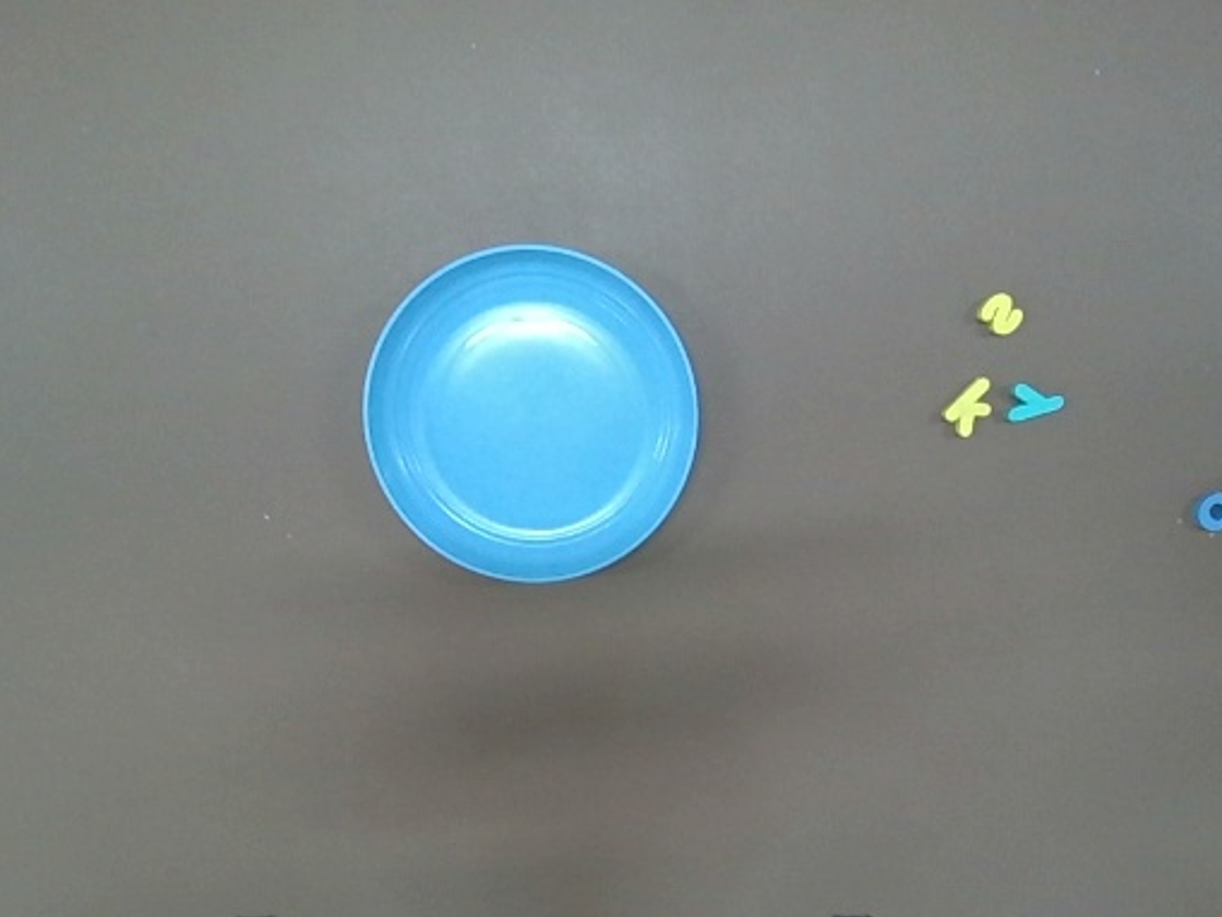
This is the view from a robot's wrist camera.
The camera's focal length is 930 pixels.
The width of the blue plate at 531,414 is 197 mm.
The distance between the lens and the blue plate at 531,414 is 569 mm.
